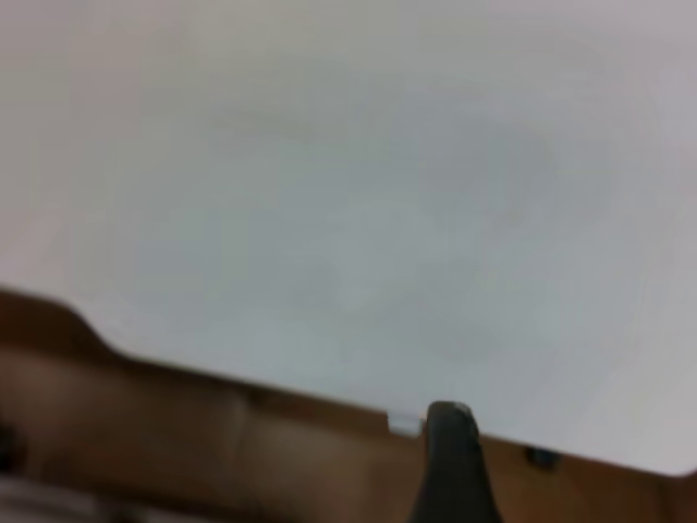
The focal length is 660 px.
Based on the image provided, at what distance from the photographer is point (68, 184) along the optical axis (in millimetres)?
480

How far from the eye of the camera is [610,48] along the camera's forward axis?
1.665ft

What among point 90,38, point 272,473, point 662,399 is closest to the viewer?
point 662,399

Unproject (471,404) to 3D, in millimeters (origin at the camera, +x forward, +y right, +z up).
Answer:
(453, 87, -94)

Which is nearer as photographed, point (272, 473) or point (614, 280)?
point (614, 280)

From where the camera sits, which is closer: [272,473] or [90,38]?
[90,38]

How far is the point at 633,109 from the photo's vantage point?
499 millimetres

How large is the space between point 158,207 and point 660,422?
37.8cm

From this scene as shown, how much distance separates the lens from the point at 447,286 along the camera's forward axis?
470mm

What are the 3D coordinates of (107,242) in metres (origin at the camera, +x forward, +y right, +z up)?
(0.472, -0.167, 0.018)

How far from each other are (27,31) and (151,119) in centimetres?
11.9

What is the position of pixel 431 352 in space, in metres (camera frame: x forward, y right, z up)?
(0.460, 0.062, -0.059)

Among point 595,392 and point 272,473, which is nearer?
point 595,392

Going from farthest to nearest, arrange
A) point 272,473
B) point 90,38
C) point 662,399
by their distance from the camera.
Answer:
point 272,473 > point 90,38 > point 662,399

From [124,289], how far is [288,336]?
0.119m

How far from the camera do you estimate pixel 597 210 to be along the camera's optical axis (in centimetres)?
48.3

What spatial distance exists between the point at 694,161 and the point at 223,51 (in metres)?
0.358

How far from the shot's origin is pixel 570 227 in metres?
0.480

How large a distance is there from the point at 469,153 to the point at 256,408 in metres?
0.934

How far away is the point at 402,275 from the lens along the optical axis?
471mm

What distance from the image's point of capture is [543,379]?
45.7 cm

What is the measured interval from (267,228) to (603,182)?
24.7 centimetres

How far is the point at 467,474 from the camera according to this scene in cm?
9.9
